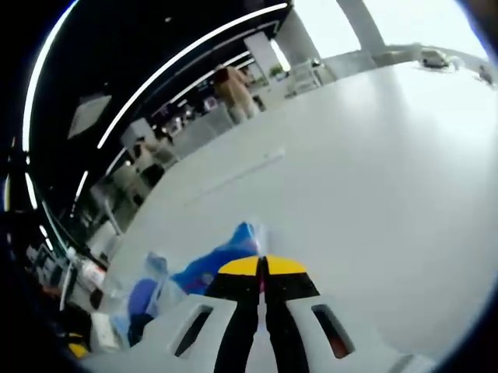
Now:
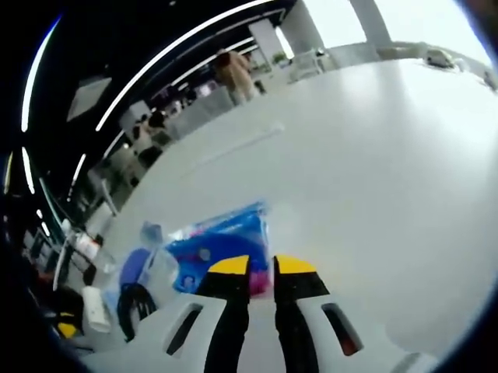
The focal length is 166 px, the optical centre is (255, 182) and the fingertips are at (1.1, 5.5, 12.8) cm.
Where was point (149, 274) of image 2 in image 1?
[158, 305]
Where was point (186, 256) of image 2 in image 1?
[191, 283]
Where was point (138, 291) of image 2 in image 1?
[147, 319]
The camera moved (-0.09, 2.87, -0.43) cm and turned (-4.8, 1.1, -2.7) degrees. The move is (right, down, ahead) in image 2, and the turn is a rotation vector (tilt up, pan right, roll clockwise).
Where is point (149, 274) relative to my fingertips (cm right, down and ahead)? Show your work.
In image 1: (158, 305)
Lens distortion: too large to triangulate
Depth by eye ≈ 19.1 cm
Right of the camera ≈ -16.7 cm
Down from the camera ≈ 14.5 cm
Offset = (right, down, depth) - fingertips = (-16.7, 14.5, 19.1) - (1.1, 5.5, 12.8) = (-17.8, 9.0, 6.3) cm
Between the fingers? no
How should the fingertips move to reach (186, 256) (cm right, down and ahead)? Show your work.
In image 1: (191, 283)
Lens distortion: too large to triangulate
Depth by eye ≈ 17.0 cm
Right of the camera ≈ -8.2 cm
Down from the camera ≈ 8.7 cm
Offset = (right, down, depth) - fingertips = (-8.2, 8.7, 17.0) - (1.1, 5.5, 12.8) = (-9.3, 3.2, 4.2) cm
Between the fingers? no
